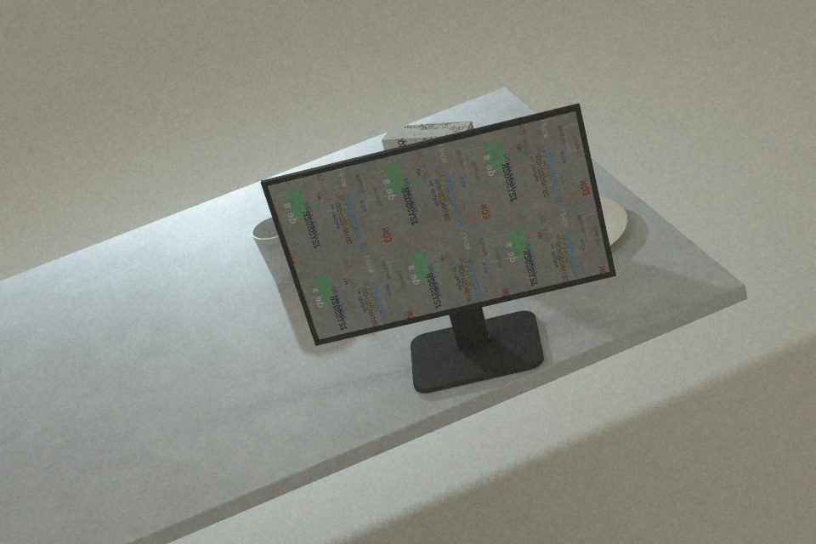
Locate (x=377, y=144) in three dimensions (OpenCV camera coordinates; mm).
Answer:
(-66, -278, 3399)

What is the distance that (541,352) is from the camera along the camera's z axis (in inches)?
100.46

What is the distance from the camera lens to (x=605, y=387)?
3504mm

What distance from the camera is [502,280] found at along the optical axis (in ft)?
8.33

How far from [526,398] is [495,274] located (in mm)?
1057

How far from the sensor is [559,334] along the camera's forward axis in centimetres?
260.0

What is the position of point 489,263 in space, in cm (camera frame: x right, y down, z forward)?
(13.2, -1.3, 252.2)

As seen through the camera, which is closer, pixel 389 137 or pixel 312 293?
pixel 312 293

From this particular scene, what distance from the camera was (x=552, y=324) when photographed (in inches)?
103.60

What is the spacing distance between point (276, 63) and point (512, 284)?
3288 millimetres

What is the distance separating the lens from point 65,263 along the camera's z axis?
10.788 feet

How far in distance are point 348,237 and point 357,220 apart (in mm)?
34

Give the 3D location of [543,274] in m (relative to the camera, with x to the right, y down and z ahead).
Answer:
(0.221, 0.003, 2.536)

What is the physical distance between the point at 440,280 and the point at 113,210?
261.6 centimetres

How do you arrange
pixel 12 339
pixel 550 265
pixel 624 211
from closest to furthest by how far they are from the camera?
1. pixel 550 265
2. pixel 624 211
3. pixel 12 339

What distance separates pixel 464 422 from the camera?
3525mm

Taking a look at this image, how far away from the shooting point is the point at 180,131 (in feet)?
17.57

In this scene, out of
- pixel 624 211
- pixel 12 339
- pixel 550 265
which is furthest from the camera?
pixel 12 339

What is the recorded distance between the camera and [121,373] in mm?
2846

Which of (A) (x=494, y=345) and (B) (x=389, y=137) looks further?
(B) (x=389, y=137)

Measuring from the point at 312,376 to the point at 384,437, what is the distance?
0.25m

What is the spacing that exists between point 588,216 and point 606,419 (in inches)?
40.04

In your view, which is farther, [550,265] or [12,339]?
[12,339]
